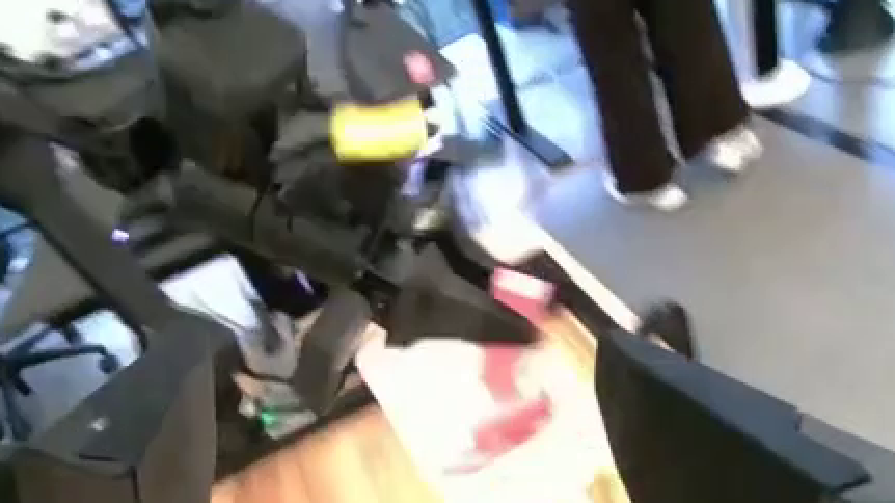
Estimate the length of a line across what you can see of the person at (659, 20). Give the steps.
Real size ≈ 36.2 cm
Endpoints: (579, 43), (713, 5)
Size in pixels = √((713 − 579)² + (43 − 5)²) = 139 px
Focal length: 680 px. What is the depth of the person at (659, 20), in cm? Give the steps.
Distance = focal length × real size / size in pixels = 680 × 36.2 / 139 = 177.1 cm
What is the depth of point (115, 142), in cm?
34.6
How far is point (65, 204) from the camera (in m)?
0.565
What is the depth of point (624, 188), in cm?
212.8
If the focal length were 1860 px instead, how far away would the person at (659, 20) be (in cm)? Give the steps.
Distance = focal length × real size / size in pixels = 1860 × 36.2 / 139 = 484.4 cm
